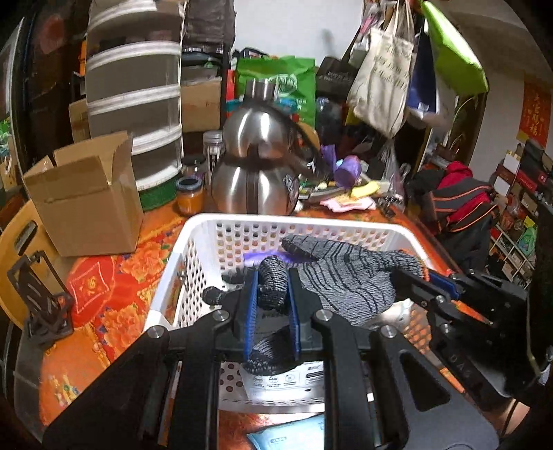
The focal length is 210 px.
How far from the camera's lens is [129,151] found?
31.3 cm

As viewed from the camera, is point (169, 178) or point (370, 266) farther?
point (169, 178)

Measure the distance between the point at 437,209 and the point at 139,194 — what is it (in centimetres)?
93.2

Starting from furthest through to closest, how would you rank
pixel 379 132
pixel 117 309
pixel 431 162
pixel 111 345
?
pixel 431 162, pixel 379 132, pixel 117 309, pixel 111 345

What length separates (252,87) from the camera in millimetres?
286

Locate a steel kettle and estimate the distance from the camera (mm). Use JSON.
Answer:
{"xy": [256, 166], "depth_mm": 326}

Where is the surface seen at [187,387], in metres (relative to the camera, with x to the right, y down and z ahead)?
(-0.023, 0.047, 0.041)

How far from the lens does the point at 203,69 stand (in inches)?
24.18

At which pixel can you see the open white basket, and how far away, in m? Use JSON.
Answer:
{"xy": [194, 239], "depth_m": 0.240}

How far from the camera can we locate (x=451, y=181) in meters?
0.591

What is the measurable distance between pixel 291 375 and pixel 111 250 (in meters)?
0.368

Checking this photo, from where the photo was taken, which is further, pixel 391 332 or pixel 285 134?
pixel 285 134

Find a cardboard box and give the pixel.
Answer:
(86, 197)

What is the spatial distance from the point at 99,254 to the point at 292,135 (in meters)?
0.429

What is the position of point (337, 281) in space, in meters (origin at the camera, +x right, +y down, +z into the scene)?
(0.042, 0.039, 0.124)

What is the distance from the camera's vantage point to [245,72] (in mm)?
812

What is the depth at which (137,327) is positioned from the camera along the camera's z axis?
23.1 cm

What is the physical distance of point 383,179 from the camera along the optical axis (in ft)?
2.061

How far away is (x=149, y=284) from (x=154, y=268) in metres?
0.034

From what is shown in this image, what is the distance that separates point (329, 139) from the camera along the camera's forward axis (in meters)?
1.017
